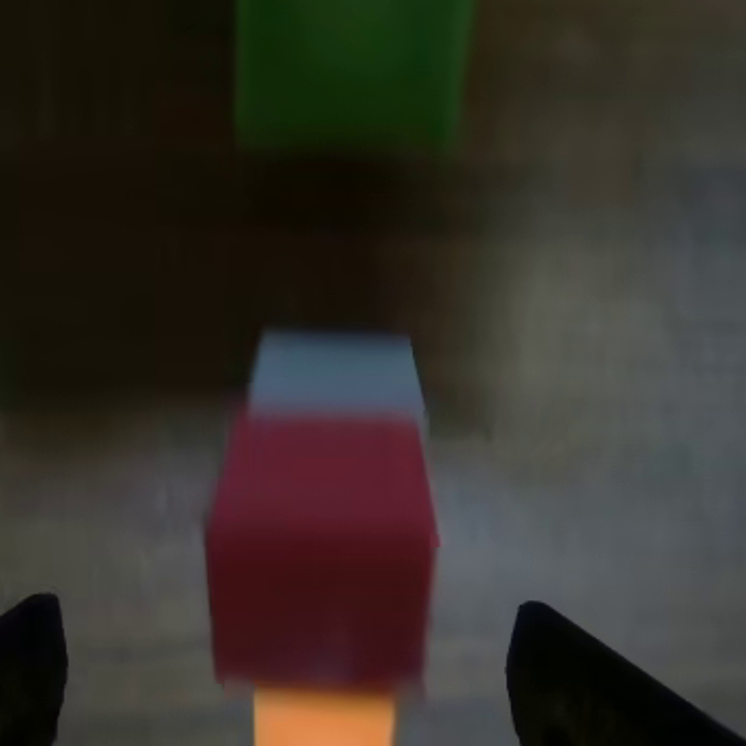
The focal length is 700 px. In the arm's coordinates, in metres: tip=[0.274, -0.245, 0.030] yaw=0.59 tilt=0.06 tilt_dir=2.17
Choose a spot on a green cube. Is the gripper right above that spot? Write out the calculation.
Green cube: pixel (351, 75)
Where the gripper would land: (279, 642)
Error right in the image: about 0.008 m
Error up in the image: about 0.073 m
Image right, in the arm's axes = (cos(yaw), sin(yaw)) = (cos(0.59), sin(0.59)) = (0.831, 0.556)
Image up, in the arm's axes = (-sin(yaw), cos(yaw)) = (-0.556, 0.831)
Move = error right * image right + error up * image up = 0.008 * (0.831, 0.556) + 0.073 * (-0.556, 0.831) = (-0.034, 0.065) m
New position = tip + move = (0.274, -0.245) + (-0.034, 0.065) = (0.240, -0.180) m
Length of the move = sqrt((-0.034)^2 + 0.065^2) = 0.073 m
Lined up (within 0.02 m)? 0.073 >= 0.02, so no
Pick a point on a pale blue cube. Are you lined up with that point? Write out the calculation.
Pale blue cube: pixel (336, 379)
Where the gripper would land: (279, 642)
Error right in the image: about 0.007 m
Error up in the image: about 0.030 m
Image right, in the arm's axes = (cos(yaw), sin(yaw)) = (cos(0.59), sin(0.59)) = (0.831, 0.556)
Image up, in the arm's axes = (-sin(yaw), cos(yaw)) = (-0.556, 0.831)
Move = error right * image right + error up * image up = 0.007 * (0.831, 0.556) + 0.030 * (-0.556, 0.831) = (-0.011, 0.029) m
New position = tip + move = (0.274, -0.245) + (-0.011, 0.029) = (0.263, -0.216) m
Length of the move = sqrt((-0.011)^2 + 0.029^2) = 0.031 m
Lined up (within 0.02 m)? 0.031 >= 0.02, so no
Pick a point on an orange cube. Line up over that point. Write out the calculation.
Orange cube: pixel (325, 734)
Where the gripper would land: (279, 642)
Error right in the image: about 0.007 m
Error up in the image: about -0.033 m
Image right, in the arm's axes = (cos(yaw), sin(yaw)) = (cos(0.59), sin(0.59)) = (0.831, 0.556)
Image up, in the arm's axes = (-sin(yaw), cos(yaw)) = (-0.556, 0.831)
Move = error right * image right + error up * image up = 0.007 * (0.831, 0.556) + (-0.033) * (-0.556, 0.831) = (0.024, -0.024) m
New position = tip + move = (0.274, -0.245) + (0.024, -0.024) = (0.298, -0.269) m
Length of the move = sqrt(0.024^2 + (-0.024)^2) = 0.034 m
Lined up to begin with (within 0.02 m)? 0.034 >= 0.02, so no
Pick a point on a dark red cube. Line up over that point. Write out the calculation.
Dark red cube: pixel (319, 561)
Where the gripper would land: (279, 642)
Error right in the image: about 0.005 m
Error up in the image: about 0.024 m
Image right, in the arm's axes = (cos(yaw), sin(yaw)) = (cos(0.59), sin(0.59)) = (0.831, 0.556)
Image up, in the arm's axes = (-sin(yaw), cos(yaw)) = (-0.556, 0.831)
Move = error right * image right + error up * image up = 0.005 * (0.831, 0.556) + 0.024 * (-0.556, 0.831) = (-0.009, 0.023) m
New position = tip + move = (0.274, -0.245) + (-0.009, 0.023) = (0.265, -0.222) m
Length of the move = sqrt((-0.009)^2 + 0.023^2) = 0.025 m
Lined up to begin with (within 0.02 m)? 0.025 >= 0.02, so no
